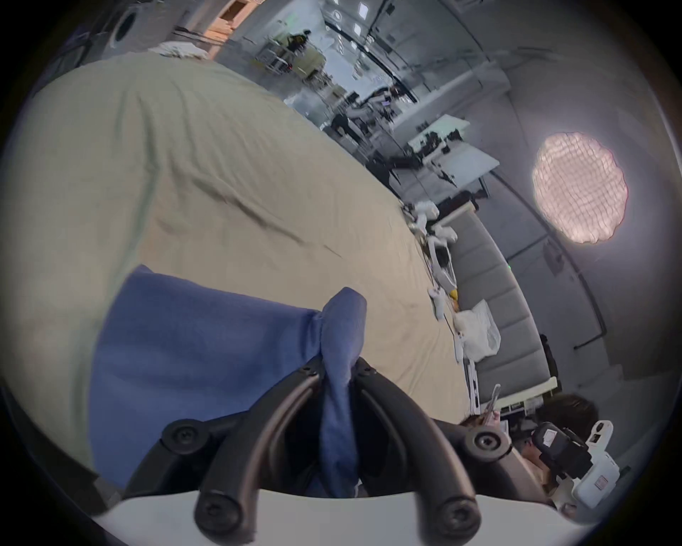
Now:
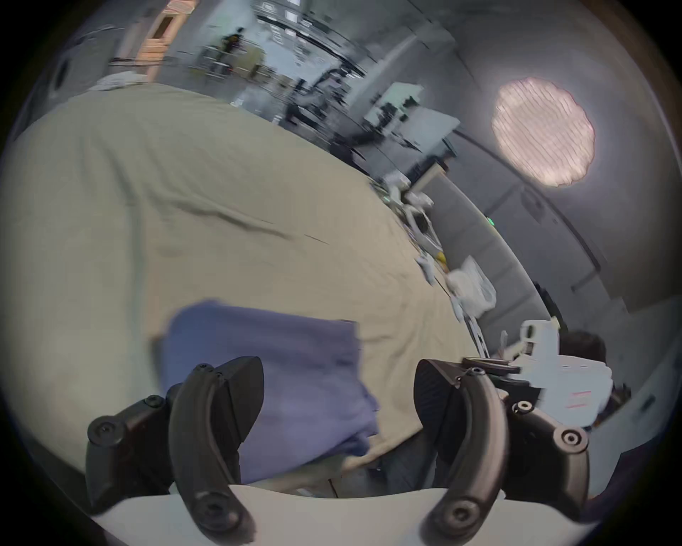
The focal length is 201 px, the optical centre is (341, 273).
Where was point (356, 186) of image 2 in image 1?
[385, 207]
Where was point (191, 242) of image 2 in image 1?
[200, 223]
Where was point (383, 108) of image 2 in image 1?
[427, 135]
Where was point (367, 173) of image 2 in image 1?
[399, 196]
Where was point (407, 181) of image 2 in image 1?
[436, 212]
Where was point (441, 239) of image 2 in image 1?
[458, 276]
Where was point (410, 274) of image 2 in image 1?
[419, 305]
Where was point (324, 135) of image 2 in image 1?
[365, 151]
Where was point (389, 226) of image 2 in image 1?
[409, 253]
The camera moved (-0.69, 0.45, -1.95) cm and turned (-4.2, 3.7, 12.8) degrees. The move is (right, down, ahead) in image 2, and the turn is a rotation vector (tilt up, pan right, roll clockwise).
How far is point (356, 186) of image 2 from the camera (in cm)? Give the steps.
In image 1: (385, 207)
Lens distortion: small
With the camera's turn undone = (385, 207) rotated by (4.2, -3.7, -12.8) degrees = (355, 184)
Disparity in y = 184 − 186 = -2 px, too small to triangulate
Depth by eye ≈ 83.8 cm
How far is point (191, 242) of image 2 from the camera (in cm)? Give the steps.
In image 1: (200, 223)
Lens distortion: too large to triangulate
Depth by eye ≈ 20.9 cm
